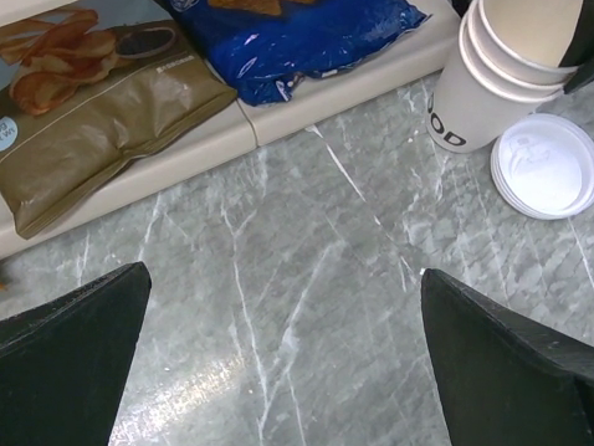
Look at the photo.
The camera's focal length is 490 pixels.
How far in front of the end effector tip, along its axis, is the cup at (528, 3)? Answer in millimeters. Number only.
Answer:
250
My fingers vs the white lid: how far apart, left to right? Answer in millimeters. Number only. Use signs: + is right.
Answer:
+215
gripper pushed 100 millimeters where it points... still short of the white lid? True or false?
Answer:
True.
Exercise: find the lateral displacement from the fingertips to the cup at (528, 3). Answer in millimeters. Number only. Count right as positive.
Answer:
+160
